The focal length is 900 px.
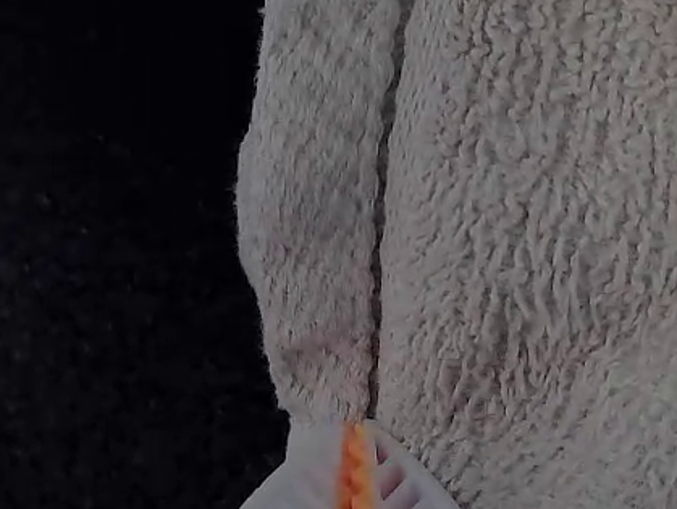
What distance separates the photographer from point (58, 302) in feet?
0.56

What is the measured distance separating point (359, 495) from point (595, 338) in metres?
0.04

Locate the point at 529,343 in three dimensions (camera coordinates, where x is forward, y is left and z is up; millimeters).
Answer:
(125, -27, -13)

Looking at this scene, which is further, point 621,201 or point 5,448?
point 5,448

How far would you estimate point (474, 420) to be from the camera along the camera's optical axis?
0.13 m

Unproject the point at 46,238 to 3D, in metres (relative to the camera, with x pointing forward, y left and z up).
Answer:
(0.176, 0.060, 0.004)

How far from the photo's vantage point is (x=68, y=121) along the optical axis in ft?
0.59

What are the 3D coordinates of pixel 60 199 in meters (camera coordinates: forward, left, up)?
(0.176, 0.057, 0.012)

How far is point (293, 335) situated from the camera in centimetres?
13.5

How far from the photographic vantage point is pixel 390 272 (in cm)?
13.2

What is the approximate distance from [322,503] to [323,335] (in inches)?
1.06

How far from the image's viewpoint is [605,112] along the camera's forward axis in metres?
0.12

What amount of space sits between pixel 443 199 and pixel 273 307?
31 mm

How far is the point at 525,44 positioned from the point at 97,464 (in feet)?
0.34

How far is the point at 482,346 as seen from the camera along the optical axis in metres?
0.13

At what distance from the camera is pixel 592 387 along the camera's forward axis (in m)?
0.12

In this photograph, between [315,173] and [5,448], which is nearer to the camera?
[315,173]

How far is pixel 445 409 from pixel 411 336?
0.01 metres

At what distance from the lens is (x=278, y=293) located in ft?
0.45

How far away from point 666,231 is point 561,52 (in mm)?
30
